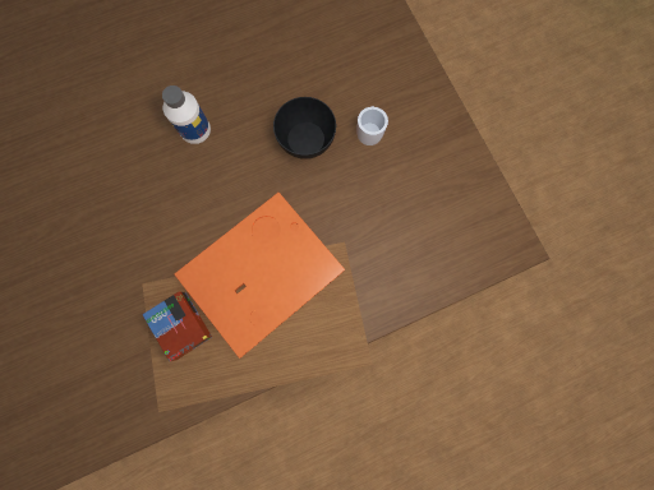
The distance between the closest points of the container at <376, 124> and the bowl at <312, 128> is 36 mm.
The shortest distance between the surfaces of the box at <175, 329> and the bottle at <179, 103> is 257 mm.
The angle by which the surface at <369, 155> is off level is 0°.
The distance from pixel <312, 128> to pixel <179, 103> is 218 mm.
